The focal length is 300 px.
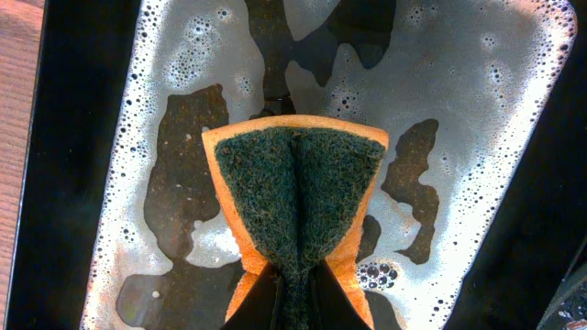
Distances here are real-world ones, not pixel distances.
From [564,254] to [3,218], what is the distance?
0.811 ft

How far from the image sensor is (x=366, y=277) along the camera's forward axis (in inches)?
5.58

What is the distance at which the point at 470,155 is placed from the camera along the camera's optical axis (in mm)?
129

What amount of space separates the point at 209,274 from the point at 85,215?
0.205 feet

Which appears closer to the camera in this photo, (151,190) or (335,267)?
(335,267)

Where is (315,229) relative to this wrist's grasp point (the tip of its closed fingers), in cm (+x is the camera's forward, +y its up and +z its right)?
(-1.1, 1.6, 0.7)

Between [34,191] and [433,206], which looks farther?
[433,206]

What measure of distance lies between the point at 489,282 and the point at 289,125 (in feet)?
0.37

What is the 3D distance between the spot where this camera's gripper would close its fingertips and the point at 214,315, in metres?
0.08

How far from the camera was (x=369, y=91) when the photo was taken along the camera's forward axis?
0.13 metres

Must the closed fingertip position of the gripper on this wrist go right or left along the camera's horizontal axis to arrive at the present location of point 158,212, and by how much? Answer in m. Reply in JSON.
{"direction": "left", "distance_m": 0.065}

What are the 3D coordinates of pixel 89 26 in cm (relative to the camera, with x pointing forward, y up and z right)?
(10.6, 5.0, -7.5)

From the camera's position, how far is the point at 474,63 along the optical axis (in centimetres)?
12.2

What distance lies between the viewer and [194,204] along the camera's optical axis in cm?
14.0

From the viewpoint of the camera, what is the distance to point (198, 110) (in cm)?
13.2

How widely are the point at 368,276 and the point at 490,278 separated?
0.05m

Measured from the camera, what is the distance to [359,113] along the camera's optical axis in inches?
5.07

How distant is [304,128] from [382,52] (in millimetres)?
59

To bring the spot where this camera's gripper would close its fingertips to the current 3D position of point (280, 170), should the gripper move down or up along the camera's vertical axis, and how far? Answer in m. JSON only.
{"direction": "up", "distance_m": 0.032}

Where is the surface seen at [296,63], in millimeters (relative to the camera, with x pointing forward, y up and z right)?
(126, 43, 0)

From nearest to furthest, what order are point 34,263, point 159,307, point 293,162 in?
point 293,162, point 34,263, point 159,307

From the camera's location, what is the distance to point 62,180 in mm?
116

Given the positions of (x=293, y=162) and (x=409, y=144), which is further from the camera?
(x=409, y=144)

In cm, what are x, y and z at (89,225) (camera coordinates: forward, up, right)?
(13.7, -2.8, -9.6)

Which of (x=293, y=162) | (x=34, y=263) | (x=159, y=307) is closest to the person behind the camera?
(x=293, y=162)

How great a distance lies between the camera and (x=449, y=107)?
0.414 ft
